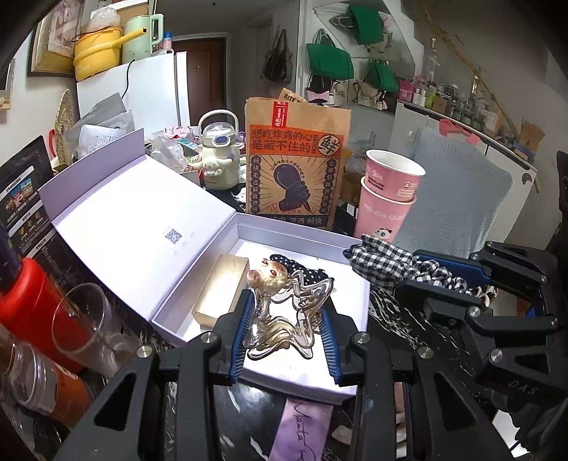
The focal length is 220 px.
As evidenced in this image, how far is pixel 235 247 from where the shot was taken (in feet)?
1.203

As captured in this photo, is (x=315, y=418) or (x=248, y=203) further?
(x=248, y=203)

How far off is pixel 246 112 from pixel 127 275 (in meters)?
0.256

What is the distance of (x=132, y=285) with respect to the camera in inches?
8.04

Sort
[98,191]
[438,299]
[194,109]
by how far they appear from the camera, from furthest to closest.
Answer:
[194,109]
[98,191]
[438,299]

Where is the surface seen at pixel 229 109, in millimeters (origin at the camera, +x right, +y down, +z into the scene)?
(-935, -2256, 3206)

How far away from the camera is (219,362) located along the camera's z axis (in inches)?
2.70

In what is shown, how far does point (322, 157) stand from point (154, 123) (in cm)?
83.2

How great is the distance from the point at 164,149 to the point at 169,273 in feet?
0.997

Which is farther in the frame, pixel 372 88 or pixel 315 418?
pixel 372 88

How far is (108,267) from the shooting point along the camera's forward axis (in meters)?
0.199

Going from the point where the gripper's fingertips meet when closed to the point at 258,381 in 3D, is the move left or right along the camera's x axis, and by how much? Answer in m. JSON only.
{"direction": "left", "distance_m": 0.026}

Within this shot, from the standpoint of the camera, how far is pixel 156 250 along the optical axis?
0.245 m

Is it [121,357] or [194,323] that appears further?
[194,323]

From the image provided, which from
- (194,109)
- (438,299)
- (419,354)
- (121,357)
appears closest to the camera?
(419,354)

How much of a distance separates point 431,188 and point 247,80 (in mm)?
2868

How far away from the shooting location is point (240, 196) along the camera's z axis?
482 millimetres

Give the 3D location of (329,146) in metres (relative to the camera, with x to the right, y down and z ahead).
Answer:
(0.068, -0.136, 0.294)

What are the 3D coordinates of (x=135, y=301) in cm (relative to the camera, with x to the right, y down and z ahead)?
(-16.5, 6.9, 19.6)

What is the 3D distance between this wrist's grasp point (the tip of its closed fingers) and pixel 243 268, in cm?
16.1

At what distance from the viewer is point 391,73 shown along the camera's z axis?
1.662m

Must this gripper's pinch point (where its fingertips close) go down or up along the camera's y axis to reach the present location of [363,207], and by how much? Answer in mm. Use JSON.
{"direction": "up", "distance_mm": 82}

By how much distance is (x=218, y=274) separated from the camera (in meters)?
0.272

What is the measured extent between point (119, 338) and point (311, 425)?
21.3 centimetres

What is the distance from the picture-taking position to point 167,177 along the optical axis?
32.3 centimetres

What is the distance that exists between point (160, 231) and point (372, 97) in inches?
100.43

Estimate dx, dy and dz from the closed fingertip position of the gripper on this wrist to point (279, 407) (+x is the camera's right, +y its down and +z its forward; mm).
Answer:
(-4, 147, 54)
